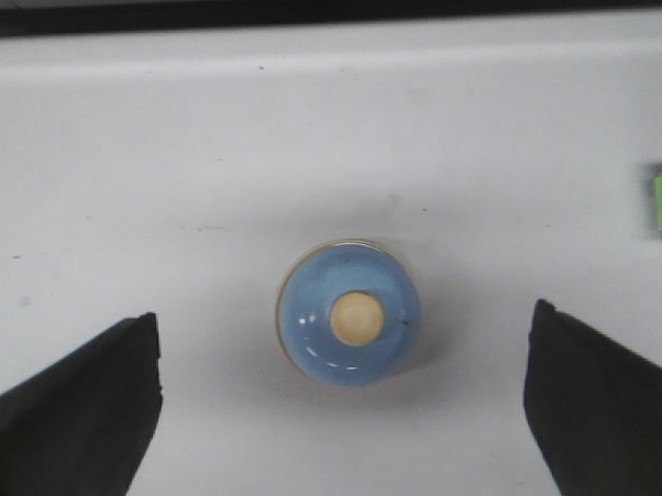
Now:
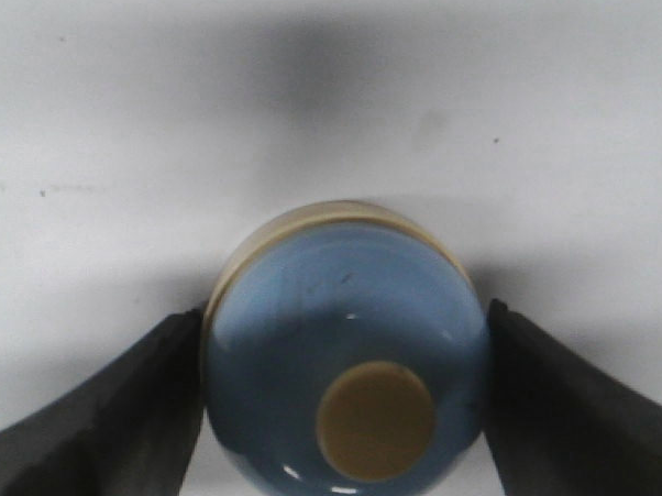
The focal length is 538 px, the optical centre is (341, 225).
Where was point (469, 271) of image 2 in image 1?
[413, 278]
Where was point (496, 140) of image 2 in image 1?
[424, 209]
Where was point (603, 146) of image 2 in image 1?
[481, 215]
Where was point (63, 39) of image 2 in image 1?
[218, 158]
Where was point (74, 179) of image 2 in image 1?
[216, 223]
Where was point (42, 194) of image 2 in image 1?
[199, 229]
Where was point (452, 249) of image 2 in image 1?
[403, 265]
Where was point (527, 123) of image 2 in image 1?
[440, 202]
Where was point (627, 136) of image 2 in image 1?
[494, 210]
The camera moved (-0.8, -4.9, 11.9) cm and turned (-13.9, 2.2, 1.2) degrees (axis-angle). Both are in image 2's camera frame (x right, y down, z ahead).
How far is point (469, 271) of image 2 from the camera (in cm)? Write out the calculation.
Match in image 1: (413, 278)
Lens distortion: small
With the camera's turn undone = (413, 278) rotated by (13.9, -2.2, -1.2) degrees = (392, 145)
Parallax in y = 145 - 271 = -126 px
Pixels from centre = 145 - 225 = -80 px
Depth = (focal length × move down - pixels from centre × move ahead) / parallax = (538 × (-4.9) - (-80) × 11.9) / (-126) = (-2636.2 - (-952)) / (-126) = -1684.2 / (-126) = 13.4 cm
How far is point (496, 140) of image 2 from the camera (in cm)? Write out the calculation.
Match in image 1: (424, 209)
Lens distortion: small
With the camera's turn undone = (424, 209) rotated by (13.9, -2.2, -1.2) degrees = (404, 74)
Parallax in x = 404 - 496 = -92 px
Pixels from centre = 404 - 341 = 63 px
Depth = (focal length × move right - pixels from centre × move ahead) / parallax = (538 × (-0.8) - 63 × 11.9) / (-92) = (-430.4 - 749.7) / (-92) = -1180.1 / (-92) = 12.8 cm
